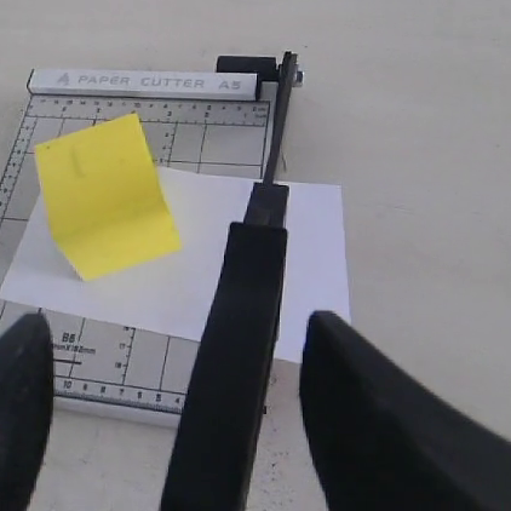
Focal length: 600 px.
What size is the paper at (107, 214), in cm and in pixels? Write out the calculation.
Real size ≈ 8.2 cm
Opposite edges: (79, 130), (125, 268)
Apparent size = sqrt((125 - 79)^2 + (268 - 130)^2) = 145 px
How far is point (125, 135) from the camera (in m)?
0.318
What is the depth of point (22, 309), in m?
0.341
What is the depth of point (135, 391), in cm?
30.7
